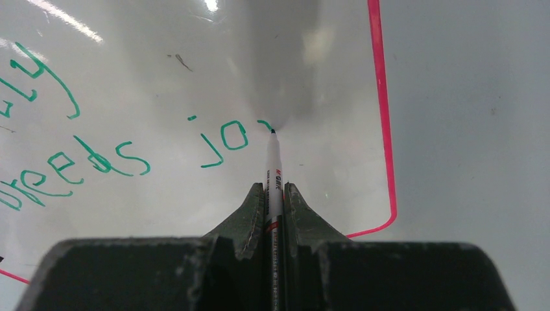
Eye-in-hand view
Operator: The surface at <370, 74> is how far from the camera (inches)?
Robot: That's 6.6 in.
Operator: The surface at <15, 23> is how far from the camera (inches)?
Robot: That's 5.5 in.
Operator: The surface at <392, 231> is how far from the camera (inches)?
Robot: That's 11.9 in.
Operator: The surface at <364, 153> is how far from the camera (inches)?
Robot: That's 8.3 in.
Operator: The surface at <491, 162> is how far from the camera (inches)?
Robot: That's 10.2 in.
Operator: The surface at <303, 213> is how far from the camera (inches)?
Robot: That's 3.8 in.
